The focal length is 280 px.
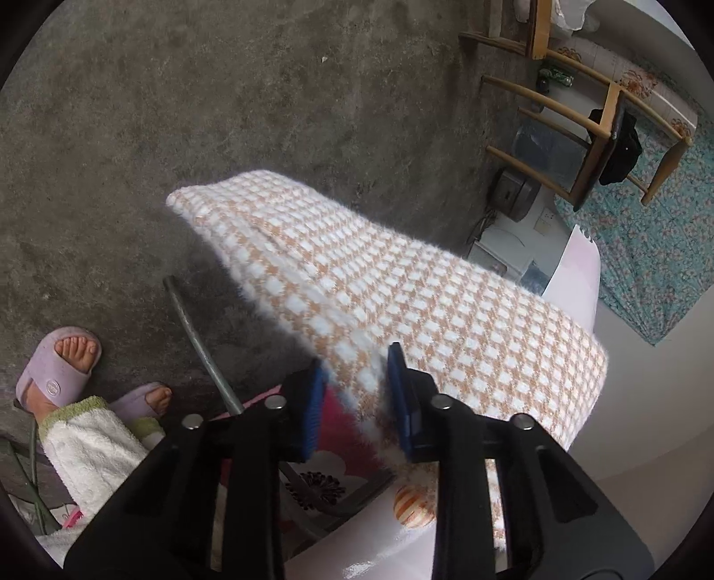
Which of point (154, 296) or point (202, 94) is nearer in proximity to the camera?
point (202, 94)

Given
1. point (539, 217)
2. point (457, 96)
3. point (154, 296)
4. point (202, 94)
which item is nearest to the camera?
point (202, 94)

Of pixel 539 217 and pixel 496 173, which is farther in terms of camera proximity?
pixel 539 217

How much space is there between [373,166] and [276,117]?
262mm

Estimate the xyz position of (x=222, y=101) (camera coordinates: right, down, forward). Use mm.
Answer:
(-171, -228, 253)

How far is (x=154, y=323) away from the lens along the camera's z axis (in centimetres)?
37.4

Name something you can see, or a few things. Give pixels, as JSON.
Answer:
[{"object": "coat", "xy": [379, 286]}]

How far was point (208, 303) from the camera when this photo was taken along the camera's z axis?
45.1cm

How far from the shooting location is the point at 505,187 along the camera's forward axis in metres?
1.143

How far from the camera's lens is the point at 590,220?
1120 millimetres

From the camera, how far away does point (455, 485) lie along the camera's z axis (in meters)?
0.045

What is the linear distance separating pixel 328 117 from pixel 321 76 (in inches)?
3.00

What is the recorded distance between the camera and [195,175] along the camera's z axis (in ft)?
0.969

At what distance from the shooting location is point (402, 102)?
466 millimetres

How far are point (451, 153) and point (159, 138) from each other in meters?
0.745

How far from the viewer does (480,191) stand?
43.19 inches

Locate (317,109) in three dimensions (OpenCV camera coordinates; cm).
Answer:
(-6.5, -27.2, 36.2)

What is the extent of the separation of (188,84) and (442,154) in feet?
2.192
